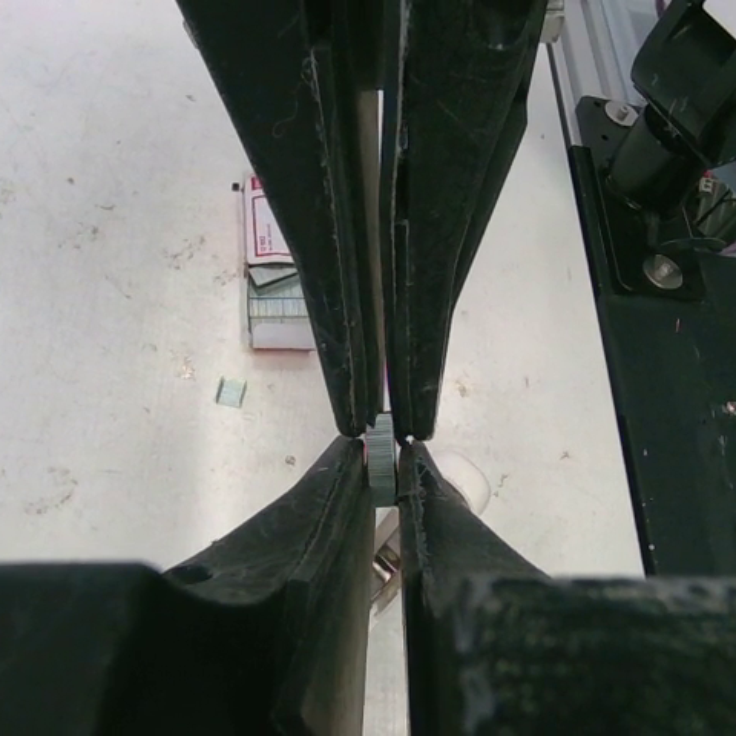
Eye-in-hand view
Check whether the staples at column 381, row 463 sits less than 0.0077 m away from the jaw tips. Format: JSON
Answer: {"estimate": false}
